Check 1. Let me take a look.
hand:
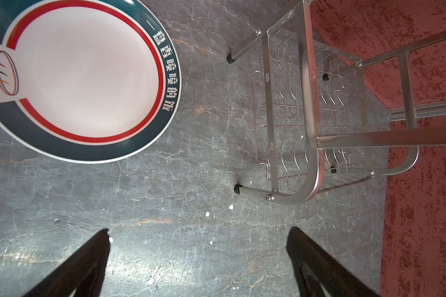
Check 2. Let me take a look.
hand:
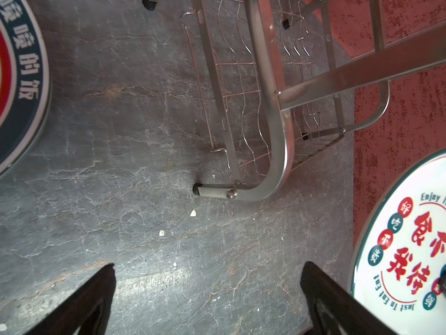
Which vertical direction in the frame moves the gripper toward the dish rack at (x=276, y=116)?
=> up
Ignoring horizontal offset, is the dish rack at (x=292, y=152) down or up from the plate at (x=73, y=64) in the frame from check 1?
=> down
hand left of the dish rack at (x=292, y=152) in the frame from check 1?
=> Yes.
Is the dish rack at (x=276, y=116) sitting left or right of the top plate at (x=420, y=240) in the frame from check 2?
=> left
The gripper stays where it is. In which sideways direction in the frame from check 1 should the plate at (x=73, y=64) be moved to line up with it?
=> right
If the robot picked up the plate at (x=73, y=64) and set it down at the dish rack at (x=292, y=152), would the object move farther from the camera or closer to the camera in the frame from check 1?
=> farther
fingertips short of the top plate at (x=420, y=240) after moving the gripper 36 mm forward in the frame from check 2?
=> Yes.
